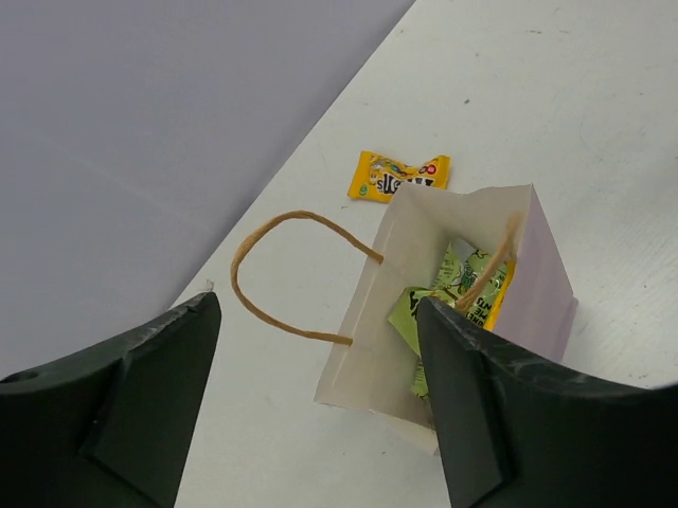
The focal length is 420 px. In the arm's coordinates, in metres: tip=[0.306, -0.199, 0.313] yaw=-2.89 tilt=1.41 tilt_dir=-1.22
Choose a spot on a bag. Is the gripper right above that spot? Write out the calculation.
Bag: at (368, 373)
Where the gripper would land: (508, 411)
Offset right in the image ≈ -0.051 m
Offset up in the image ≈ 0.008 m
Image right, in the arm's axes = (cos(yaw), sin(yaw)) = (cos(-2.89), sin(-2.89)) = (-0.969, -0.249)
Image up, in the arm's axes = (-sin(yaw), cos(yaw)) = (0.249, -0.969)
Move = offset right × image right + offset up × image up = -0.051 × (-0.969, -0.249) + 0.008 × (0.249, -0.969) = (0.051, 0.005) m
New position = tip + move = (0.306, -0.199) + (0.051, 0.005) = (0.357, -0.194) m
Distance to move = √(0.051² + 0.005²) = 0.051 m
Lined up (within 0.02 m)? 0.051 ≥ 0.02, so no
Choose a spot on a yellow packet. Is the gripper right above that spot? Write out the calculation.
Yellow packet: at (379, 175)
Where the gripper would land: (508, 411)
Offset right in the image ≈ -0.096 m
Offset up in the image ≈ 0.290 m
Image right, in the arm's axes = (cos(yaw), sin(yaw)) = (cos(-2.89), sin(-2.89)) = (-0.969, -0.249)
Image up, in the arm's axes = (-sin(yaw), cos(yaw)) = (0.249, -0.969)
Move = offset right × image right + offset up × image up = -0.096 × (-0.969, -0.249) + 0.290 × (0.249, -0.969) = (0.165, -0.257) m
New position = tip + move = (0.306, -0.199) + (0.165, -0.257) = (0.471, -0.456) m
Distance to move = √(0.165² + (-0.257)²) = 0.305 m
Lined up (within 0.02 m)? 0.305 ≥ 0.02, so no
